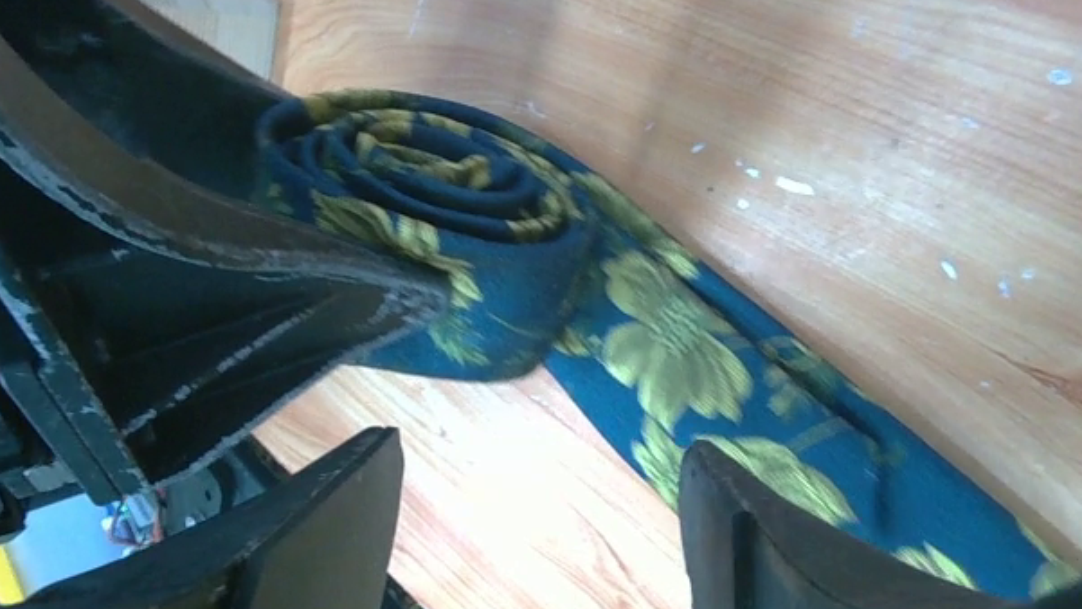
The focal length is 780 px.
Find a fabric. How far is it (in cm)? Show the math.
Position in the image: (413, 173)
Endpoints: (261, 163), (982, 492)
Size in pixels = sqrt((982 - 261)^2 + (492 - 163)^2) = 793 px
Real size ≈ 17.4 cm
Distance from the camera = focal length * real size / size in pixels = 780 * 17.4 / 793 = 17.1 cm
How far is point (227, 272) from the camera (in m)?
0.14
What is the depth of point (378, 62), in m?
0.25
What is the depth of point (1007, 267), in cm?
15.4
